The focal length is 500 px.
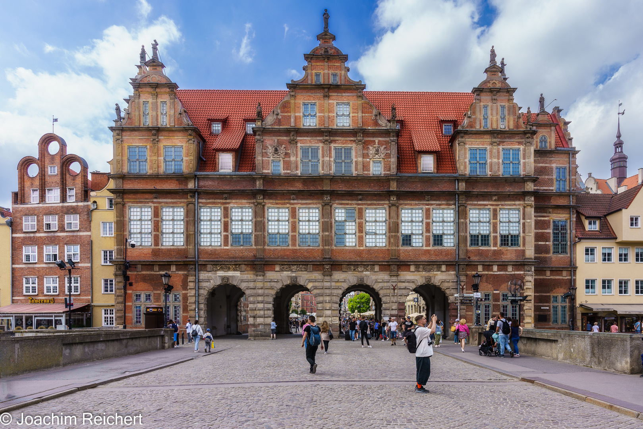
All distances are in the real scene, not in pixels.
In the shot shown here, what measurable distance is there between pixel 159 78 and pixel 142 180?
25.0 ft

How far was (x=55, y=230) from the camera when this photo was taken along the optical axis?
42.9 meters

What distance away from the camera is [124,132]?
36.5 m

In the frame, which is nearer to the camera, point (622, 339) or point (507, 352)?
point (622, 339)

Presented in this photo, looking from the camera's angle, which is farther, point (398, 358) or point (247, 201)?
point (247, 201)

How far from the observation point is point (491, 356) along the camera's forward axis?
21359 mm

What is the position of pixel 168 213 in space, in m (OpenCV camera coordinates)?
(-10.96, -0.04, 36.16)

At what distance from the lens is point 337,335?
1405 inches

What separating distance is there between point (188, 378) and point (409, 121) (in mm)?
30191

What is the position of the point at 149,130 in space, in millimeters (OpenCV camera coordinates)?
(-12451, -6082, 36438)

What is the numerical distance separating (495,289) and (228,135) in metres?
22.8

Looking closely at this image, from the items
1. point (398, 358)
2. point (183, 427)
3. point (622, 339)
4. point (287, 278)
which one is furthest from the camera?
point (287, 278)

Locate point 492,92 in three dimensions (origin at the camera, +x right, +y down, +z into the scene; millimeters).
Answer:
(12638, -9017, 37156)

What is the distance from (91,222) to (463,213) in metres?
30.6

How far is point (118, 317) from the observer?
35281 mm

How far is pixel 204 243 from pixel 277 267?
5.50 metres

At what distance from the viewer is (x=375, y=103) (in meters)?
41.6

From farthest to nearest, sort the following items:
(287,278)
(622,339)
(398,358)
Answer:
(287,278) > (398,358) > (622,339)

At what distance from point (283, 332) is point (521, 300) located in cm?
2125

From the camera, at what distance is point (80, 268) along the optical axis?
42125mm

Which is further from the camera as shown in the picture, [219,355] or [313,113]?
[313,113]

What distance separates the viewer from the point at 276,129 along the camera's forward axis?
36375 millimetres

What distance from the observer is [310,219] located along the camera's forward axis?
36406 millimetres
